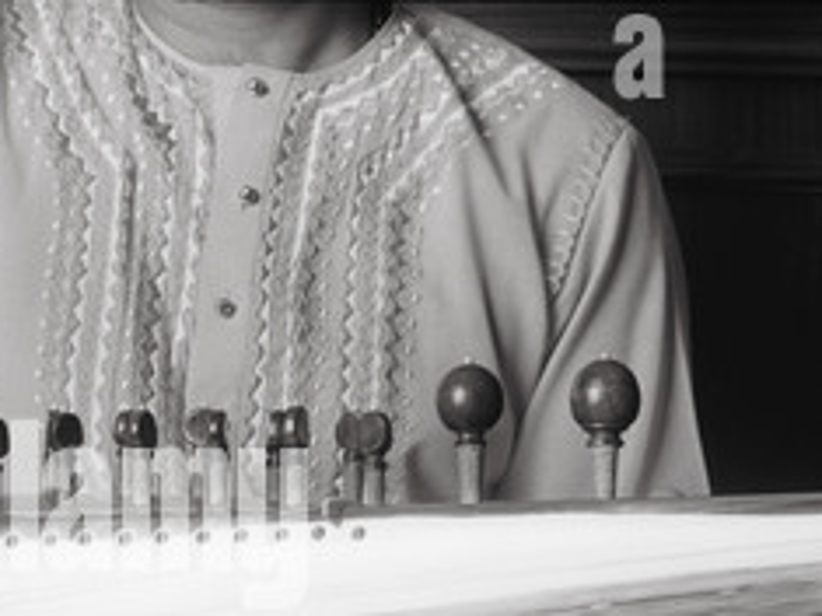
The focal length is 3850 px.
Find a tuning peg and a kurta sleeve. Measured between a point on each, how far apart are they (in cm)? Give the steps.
Tuning peg: pixel (470, 421), depth ≈ 169.4 cm
Kurta sleeve: pixel (655, 453), depth ≈ 194.6 cm
Gap across the image ≈ 11.7 cm
Depth gap = 194.6 − 169.4 = 25.2 cm
Distance = √(gap across the image² + depth gap²) = √(11.7² + 25.2²) = 27.8 cm
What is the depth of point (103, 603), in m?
1.732
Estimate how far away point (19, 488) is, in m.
1.803
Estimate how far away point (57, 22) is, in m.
2.013
